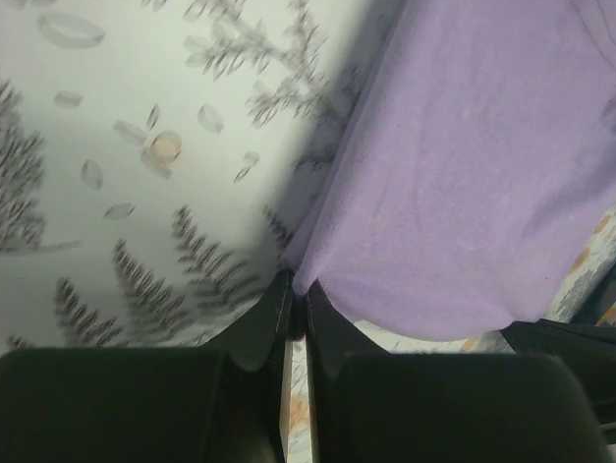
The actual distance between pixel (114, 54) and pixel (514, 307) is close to 0.292 m.
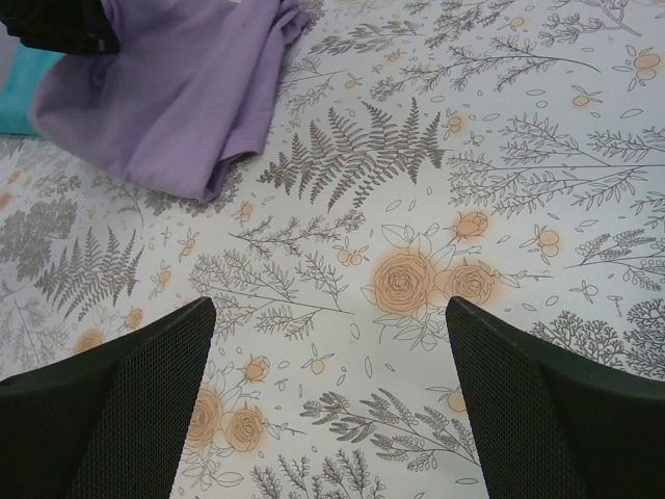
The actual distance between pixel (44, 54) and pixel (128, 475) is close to 0.728 m.
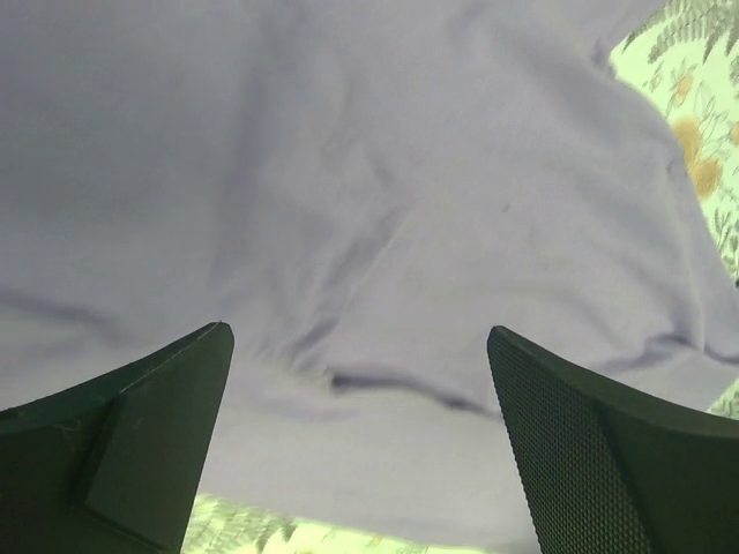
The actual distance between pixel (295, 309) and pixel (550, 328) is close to 0.185 m.
